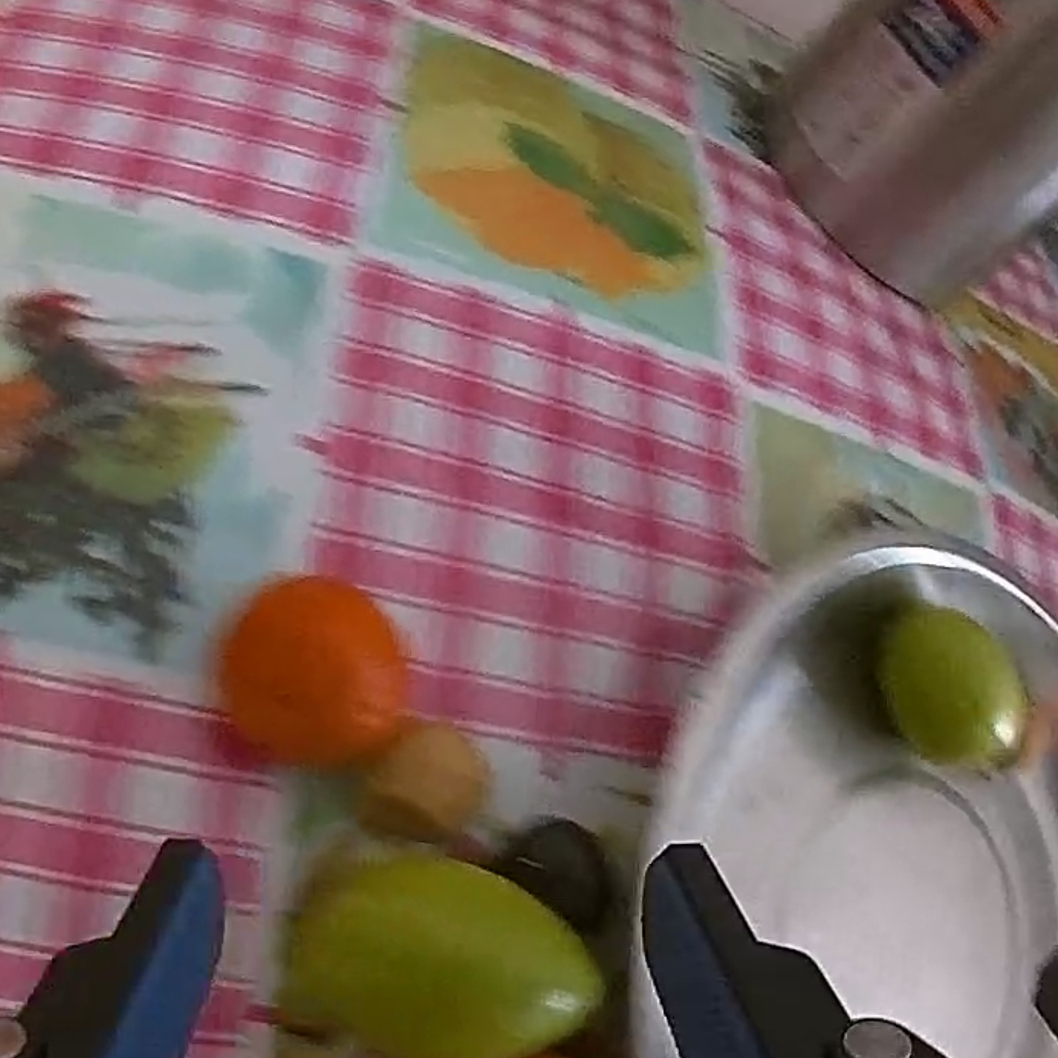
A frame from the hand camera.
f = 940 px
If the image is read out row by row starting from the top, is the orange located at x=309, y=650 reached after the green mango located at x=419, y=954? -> No.
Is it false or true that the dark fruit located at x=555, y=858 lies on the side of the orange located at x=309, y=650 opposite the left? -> True.
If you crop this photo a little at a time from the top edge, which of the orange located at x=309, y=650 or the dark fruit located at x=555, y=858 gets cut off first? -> The orange.
